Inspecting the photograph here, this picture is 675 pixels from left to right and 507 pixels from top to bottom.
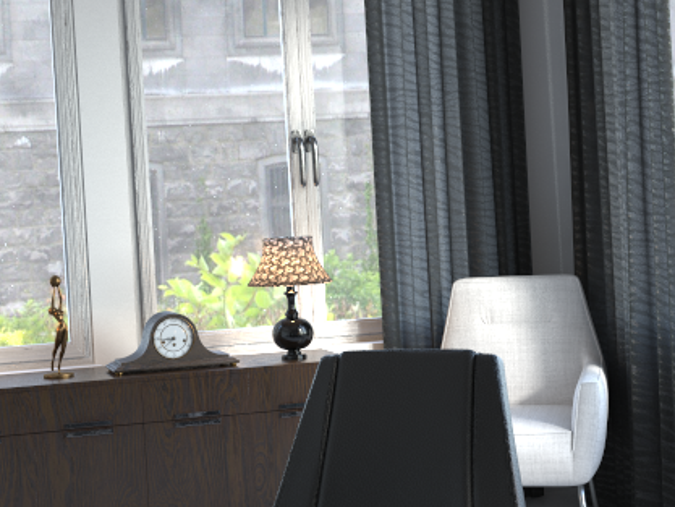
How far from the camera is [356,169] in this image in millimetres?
5151

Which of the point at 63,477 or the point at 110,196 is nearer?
the point at 63,477

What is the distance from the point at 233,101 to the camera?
5.01m

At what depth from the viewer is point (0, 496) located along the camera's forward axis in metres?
4.29

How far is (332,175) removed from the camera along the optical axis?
5125mm

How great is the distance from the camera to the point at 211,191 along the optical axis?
499 cm

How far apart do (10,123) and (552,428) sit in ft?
6.67

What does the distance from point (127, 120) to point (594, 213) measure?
5.35ft

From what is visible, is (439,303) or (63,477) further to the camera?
(439,303)

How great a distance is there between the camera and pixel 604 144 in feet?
16.1

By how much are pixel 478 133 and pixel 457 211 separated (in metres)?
0.28

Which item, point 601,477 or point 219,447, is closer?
point 219,447

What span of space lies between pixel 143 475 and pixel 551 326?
1.48 metres

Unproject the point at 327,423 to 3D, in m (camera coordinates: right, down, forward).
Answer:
(-0.02, 0.34, 2.87)

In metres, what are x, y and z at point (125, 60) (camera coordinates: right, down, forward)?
(-0.73, -0.66, 4.87)

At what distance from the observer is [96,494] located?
4.38 meters

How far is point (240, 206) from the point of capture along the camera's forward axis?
5.02m

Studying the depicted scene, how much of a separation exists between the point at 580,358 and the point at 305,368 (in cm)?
98

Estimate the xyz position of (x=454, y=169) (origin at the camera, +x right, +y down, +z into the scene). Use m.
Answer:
(0.41, -0.30, 5.10)

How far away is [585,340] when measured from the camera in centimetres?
491

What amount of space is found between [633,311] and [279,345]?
1137 mm
